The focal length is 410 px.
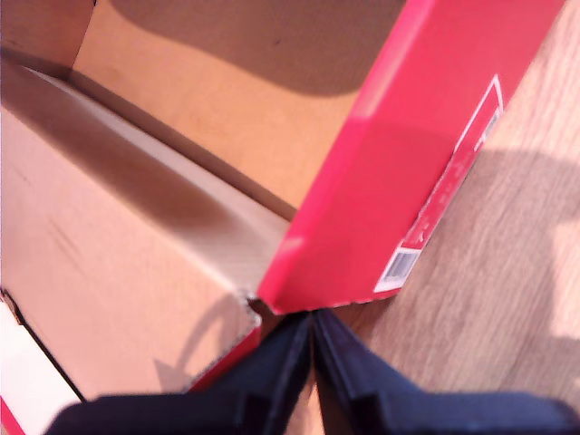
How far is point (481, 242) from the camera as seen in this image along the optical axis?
0.591 ft

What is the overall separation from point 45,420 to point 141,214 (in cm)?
21.9

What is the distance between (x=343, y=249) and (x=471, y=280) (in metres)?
0.095

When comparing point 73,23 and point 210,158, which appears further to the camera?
point 73,23

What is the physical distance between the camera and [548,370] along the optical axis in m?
0.163

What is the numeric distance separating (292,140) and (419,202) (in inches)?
4.03

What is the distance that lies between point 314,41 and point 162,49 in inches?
4.84

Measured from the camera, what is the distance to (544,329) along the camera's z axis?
165mm

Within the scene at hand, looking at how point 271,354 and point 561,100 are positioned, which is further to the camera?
point 561,100

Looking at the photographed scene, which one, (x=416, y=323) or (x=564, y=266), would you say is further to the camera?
(x=416, y=323)

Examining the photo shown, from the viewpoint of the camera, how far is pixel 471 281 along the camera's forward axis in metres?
0.181

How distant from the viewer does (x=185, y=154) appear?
268 mm

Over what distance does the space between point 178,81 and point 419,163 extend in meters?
0.208

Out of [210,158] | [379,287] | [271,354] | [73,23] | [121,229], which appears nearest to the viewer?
[271,354]

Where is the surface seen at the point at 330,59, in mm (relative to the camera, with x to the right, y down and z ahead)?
(16, -89, 219)

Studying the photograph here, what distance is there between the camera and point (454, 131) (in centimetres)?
13.5

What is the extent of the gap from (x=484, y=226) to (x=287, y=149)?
0.109 meters

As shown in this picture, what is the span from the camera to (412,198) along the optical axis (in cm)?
13.7

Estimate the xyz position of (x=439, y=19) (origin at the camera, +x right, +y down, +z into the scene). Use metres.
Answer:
(0.030, -0.045, 0.089)

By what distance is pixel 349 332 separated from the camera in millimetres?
107

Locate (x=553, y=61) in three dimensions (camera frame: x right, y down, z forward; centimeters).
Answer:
(10.7, -7.0, 17.4)

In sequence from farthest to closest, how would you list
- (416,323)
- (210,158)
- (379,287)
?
(210,158)
(416,323)
(379,287)

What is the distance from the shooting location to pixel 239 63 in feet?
0.823
